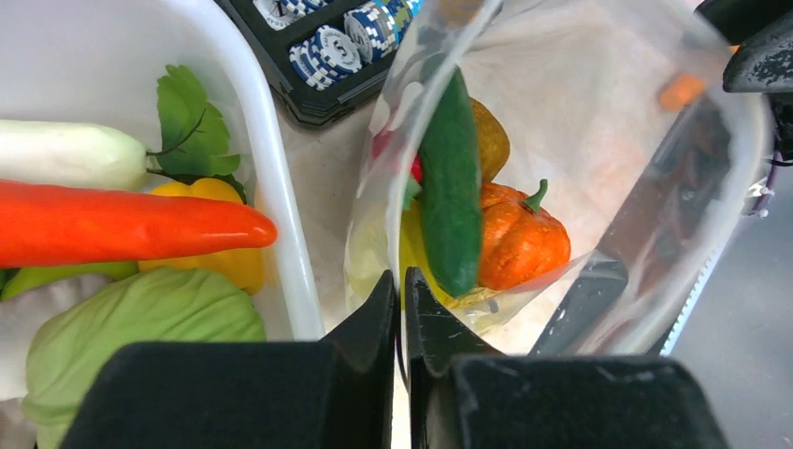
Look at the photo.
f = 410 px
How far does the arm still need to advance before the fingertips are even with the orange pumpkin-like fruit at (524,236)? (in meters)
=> Approximately 0.068 meters.
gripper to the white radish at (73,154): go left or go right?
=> The white radish at (73,154)? left.
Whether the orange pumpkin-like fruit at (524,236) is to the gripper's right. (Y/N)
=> Y
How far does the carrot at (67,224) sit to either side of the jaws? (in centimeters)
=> About 13.7 centimeters left, I think.
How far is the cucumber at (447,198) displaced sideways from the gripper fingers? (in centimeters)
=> It comes to 2.4 centimeters right.
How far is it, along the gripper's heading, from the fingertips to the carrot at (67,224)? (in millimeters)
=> 23 millimeters in the pointing direction.
